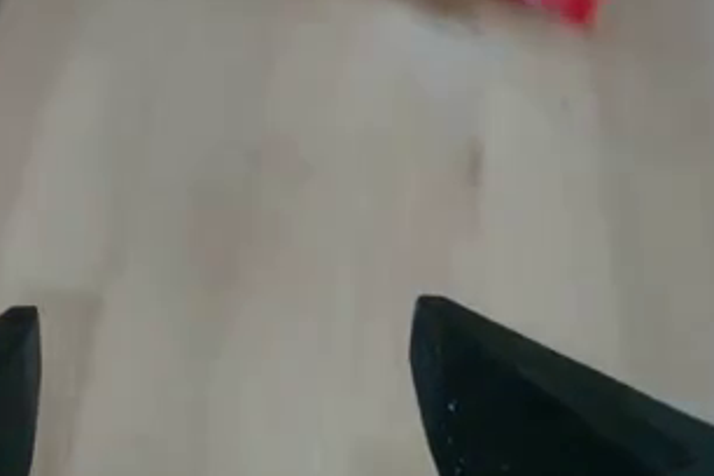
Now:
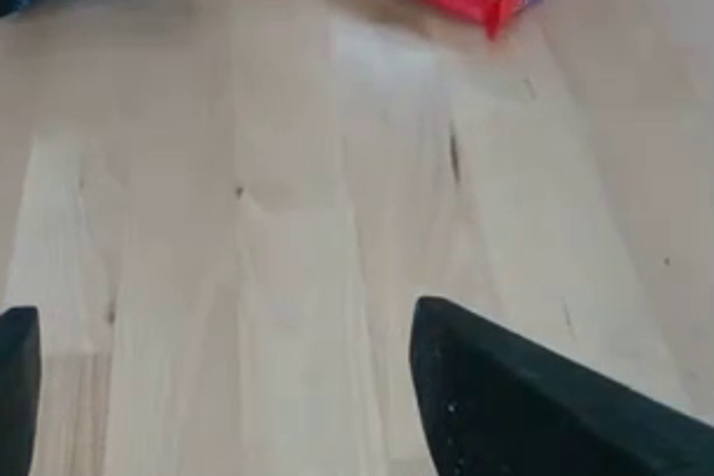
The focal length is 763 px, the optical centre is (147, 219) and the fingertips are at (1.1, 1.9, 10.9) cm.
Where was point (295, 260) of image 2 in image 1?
[296, 236]
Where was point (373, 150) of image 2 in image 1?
[394, 138]
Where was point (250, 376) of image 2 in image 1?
[234, 343]
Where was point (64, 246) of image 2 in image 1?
[74, 183]
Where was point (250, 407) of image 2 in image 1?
[229, 372]
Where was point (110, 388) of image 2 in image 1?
[99, 331]
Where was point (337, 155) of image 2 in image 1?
[358, 137]
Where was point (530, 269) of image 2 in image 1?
[521, 282]
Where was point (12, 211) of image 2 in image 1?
[32, 133]
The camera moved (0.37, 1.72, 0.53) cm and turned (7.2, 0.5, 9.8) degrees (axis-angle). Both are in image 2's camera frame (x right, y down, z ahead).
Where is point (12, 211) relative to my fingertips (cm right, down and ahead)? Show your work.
Same point in image 1: (32, 133)
Lens distortion: small
With the camera's turn undone = (32, 133) rotated by (-7.2, -0.5, -9.8) degrees = (21, 250)
Disparity in y = 250 - 211 = 39 px
Pixels from centre = 250 - 219 = 31 px
Depth = (focal length * move down - pixels from centre * move ahead) / disparity = (763 * 1.72 - 31 * 0.53) / 39 = (1312.36 - 16.43) / 39 = 1295.93 / 39 = 33.2 cm
Right of the camera = (x - centre x) * depth / focal length = (12 - 147) * 33.2 / 763 = -5.9 cm
Down from the camera = (y - centre y) * depth / focal length = (211 - 219) * 33.2 / 763 = -0.3 cm
From the fingertips = (right, down, depth) - fingertips = (-5.9, -0.3, 33.2) - (1.1, 1.9, 10.9) = (-7.0, -2.2, 22.3) cm
Between the fingers? no
